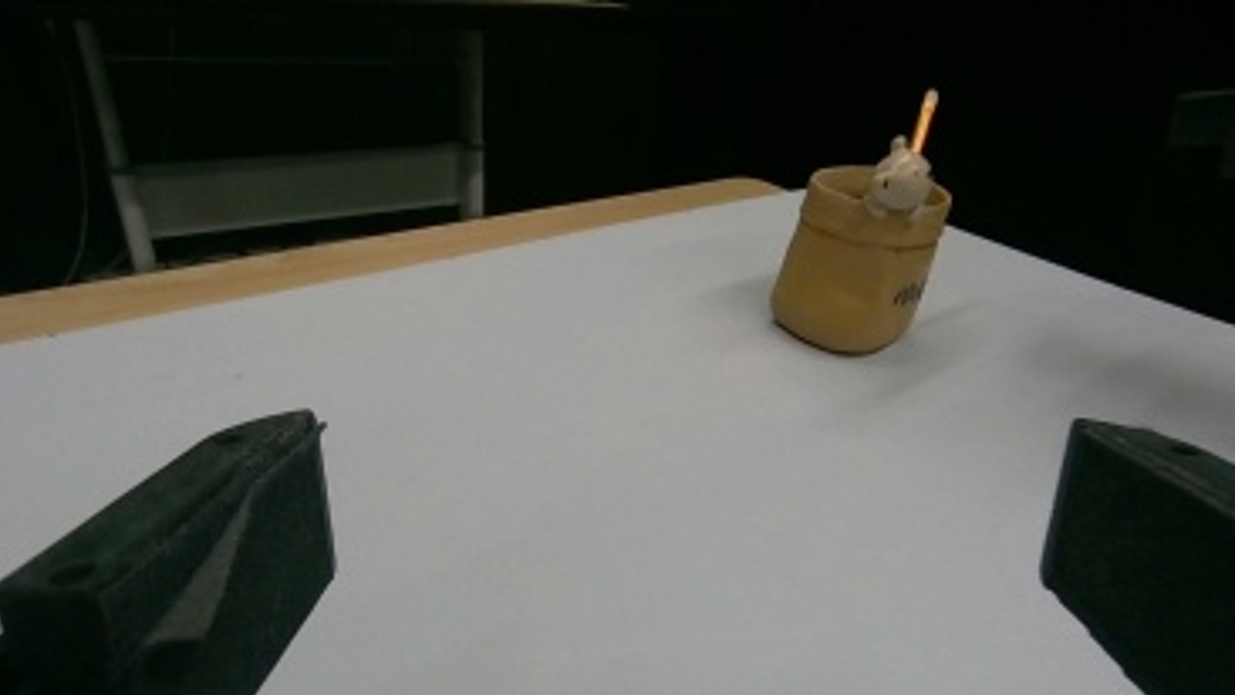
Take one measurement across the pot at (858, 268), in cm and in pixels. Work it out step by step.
Actual size ≈ 7.0 cm
Edge pixels: (793, 238), (924, 281)
Apparent size = √((924 − 793)² + (281 − 238)²) = 138 px
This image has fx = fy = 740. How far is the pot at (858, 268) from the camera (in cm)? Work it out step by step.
Depth = focal length × actual size / apparent size = 740 × 7.0 / 138 = 37.5 cm
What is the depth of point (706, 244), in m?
0.51
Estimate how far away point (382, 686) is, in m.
0.20
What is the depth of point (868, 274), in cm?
36.0
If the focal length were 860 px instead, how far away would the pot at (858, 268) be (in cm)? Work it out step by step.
Depth = focal length × actual size / apparent size = 860 × 7.0 / 138 = 43.6 cm
